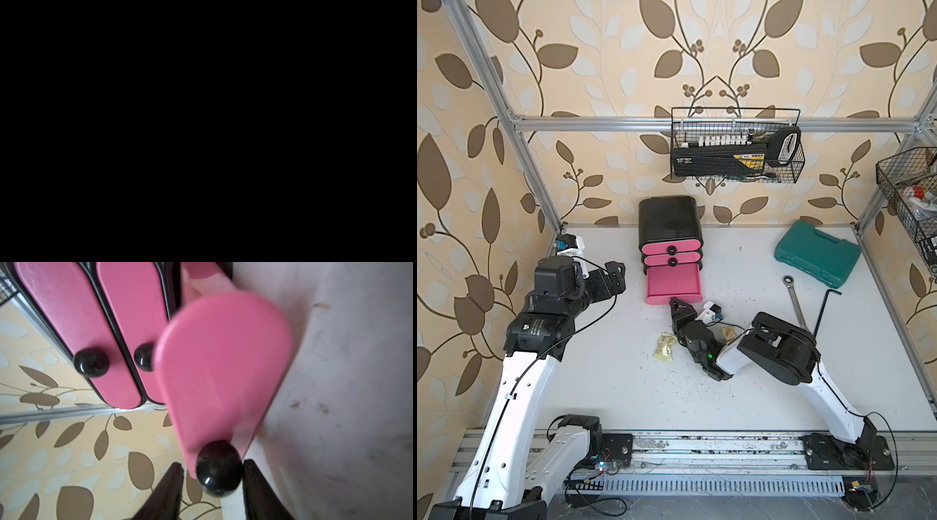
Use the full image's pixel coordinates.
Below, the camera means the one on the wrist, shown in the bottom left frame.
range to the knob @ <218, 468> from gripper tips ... 2 cm.
